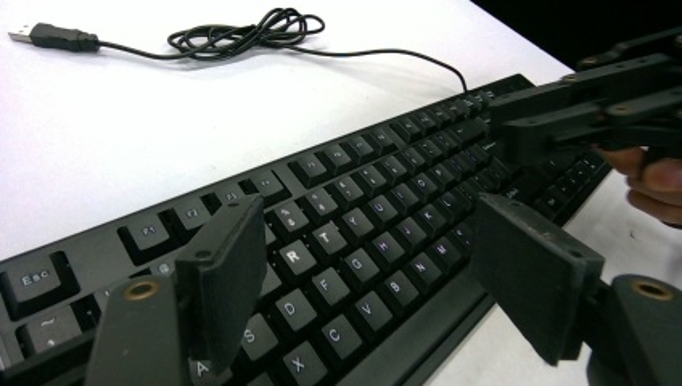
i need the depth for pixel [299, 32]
29.3 cm.
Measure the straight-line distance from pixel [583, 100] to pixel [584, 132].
4.1 cm.
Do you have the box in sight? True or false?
False.
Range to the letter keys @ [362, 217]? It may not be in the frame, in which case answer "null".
18.0 cm.
